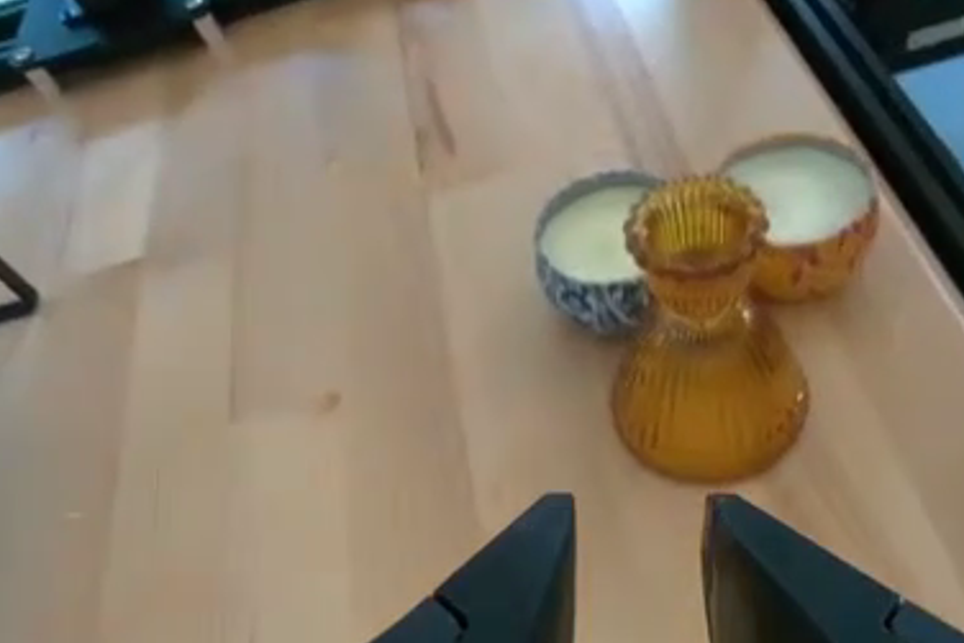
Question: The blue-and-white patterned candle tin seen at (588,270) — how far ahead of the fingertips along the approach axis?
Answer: 20.5cm

